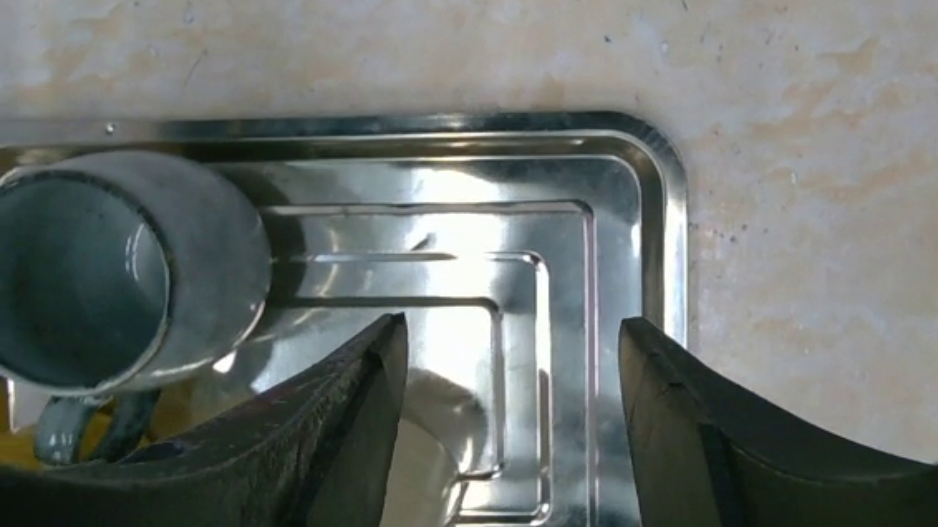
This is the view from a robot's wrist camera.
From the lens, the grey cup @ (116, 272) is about 11.1 in away.
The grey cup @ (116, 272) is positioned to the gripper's left.
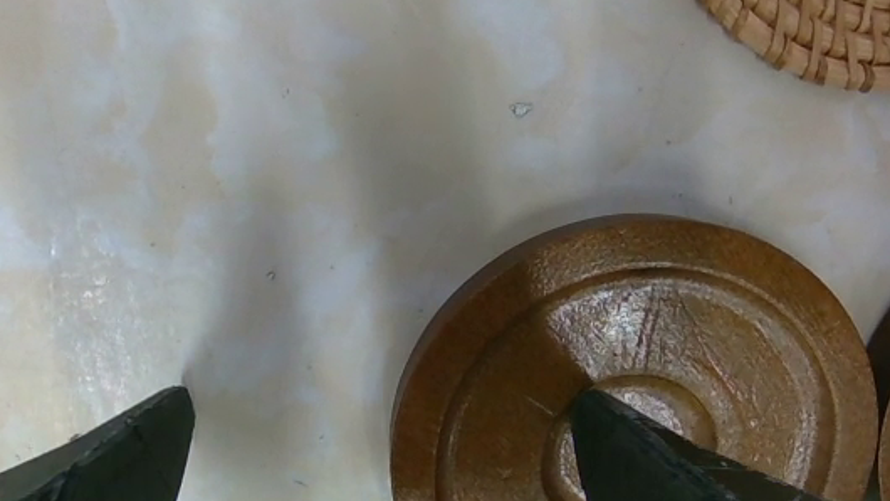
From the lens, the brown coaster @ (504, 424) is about 5.7 in away.
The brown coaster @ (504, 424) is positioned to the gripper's right.
